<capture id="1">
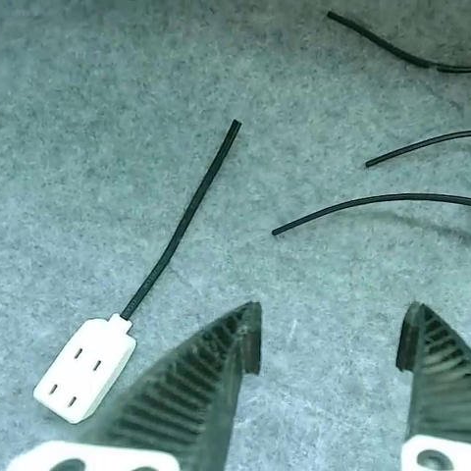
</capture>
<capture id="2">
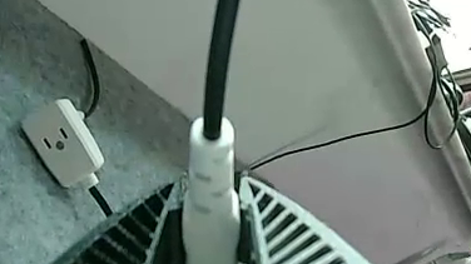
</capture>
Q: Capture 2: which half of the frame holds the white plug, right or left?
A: Left.
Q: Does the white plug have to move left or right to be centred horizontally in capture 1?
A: Right.
